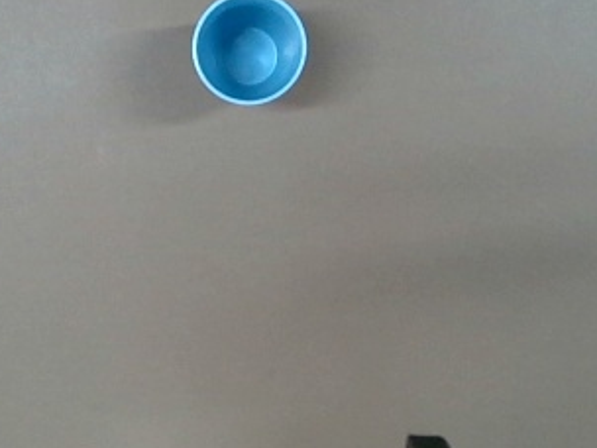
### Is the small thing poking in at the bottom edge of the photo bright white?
No, it's black.

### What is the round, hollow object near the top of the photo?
A cup

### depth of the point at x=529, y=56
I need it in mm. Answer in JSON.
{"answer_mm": 641}

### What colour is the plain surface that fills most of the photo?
Greyish brown

